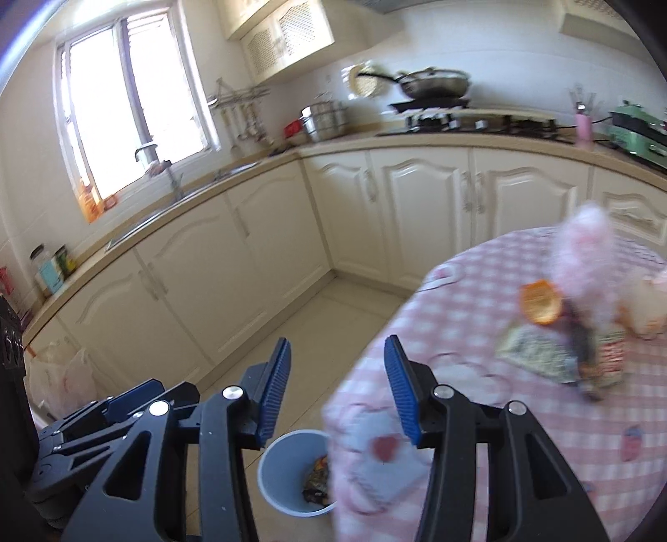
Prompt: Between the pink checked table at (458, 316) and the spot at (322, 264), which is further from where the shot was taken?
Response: spot at (322, 264)

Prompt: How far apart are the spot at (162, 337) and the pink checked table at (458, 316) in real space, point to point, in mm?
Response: 1064

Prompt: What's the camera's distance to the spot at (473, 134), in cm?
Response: 62.6

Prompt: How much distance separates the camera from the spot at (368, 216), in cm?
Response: 111.9

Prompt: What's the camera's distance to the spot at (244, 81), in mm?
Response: 1283

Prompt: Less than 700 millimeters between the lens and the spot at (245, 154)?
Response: no

